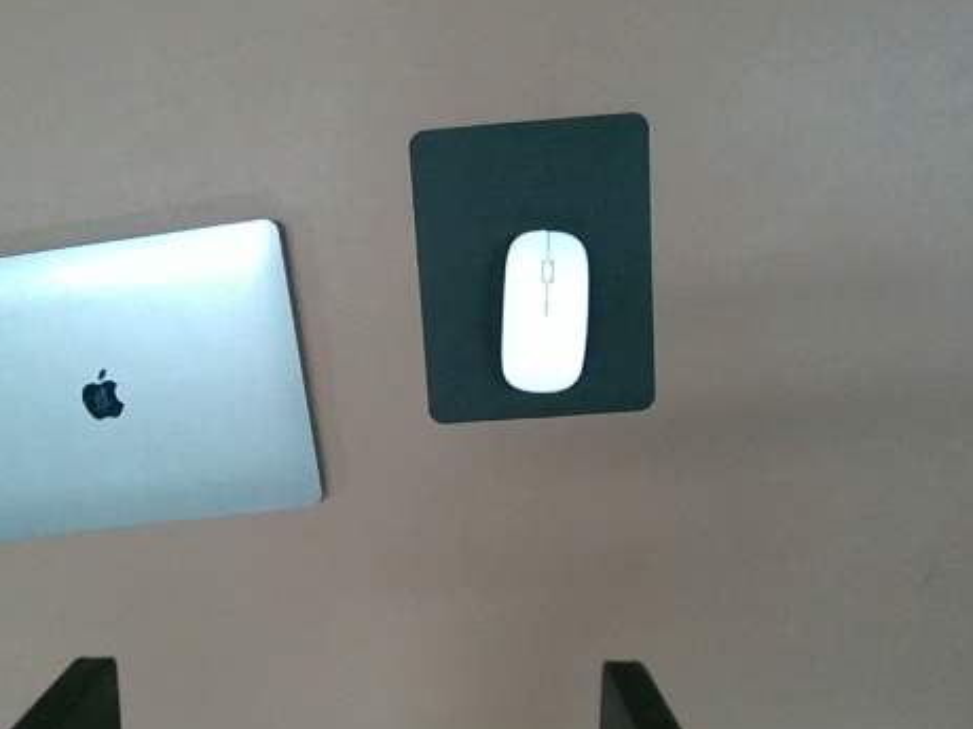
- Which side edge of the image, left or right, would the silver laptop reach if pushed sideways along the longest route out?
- Right
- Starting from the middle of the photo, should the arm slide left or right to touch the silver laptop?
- Left
